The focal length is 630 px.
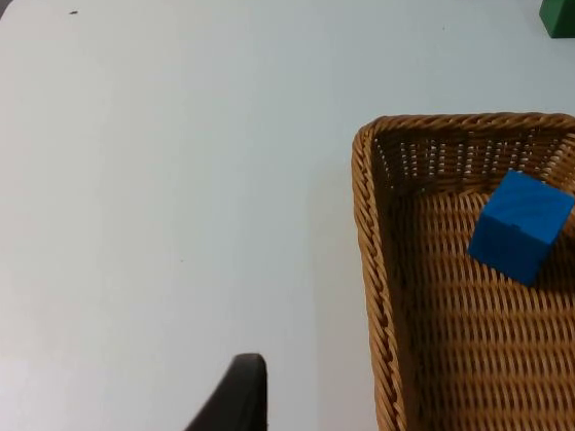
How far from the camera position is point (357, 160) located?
47.0cm

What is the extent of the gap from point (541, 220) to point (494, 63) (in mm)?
280

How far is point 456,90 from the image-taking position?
0.626 m

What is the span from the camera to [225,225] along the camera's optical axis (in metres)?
0.518

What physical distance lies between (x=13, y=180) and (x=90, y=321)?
17.3cm

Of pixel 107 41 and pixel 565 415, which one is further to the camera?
pixel 107 41

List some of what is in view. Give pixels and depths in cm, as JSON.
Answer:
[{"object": "cube", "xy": [520, 224], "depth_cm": 42.7}, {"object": "basket", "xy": [371, 256], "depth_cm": 41.4}]

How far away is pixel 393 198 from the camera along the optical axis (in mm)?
519

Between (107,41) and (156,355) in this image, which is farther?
(107,41)

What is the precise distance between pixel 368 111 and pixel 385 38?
12.6 cm

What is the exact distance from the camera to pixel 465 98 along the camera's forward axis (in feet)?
2.026

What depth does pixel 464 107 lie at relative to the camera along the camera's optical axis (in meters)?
0.609

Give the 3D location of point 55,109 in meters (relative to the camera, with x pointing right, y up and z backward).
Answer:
(-0.226, 0.103, -0.622)

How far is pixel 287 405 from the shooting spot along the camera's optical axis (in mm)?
415

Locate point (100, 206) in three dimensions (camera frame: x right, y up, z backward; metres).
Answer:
(-0.158, 0.008, -0.537)

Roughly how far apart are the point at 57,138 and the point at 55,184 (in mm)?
61

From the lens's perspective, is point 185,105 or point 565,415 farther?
point 185,105

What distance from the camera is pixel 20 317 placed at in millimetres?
466
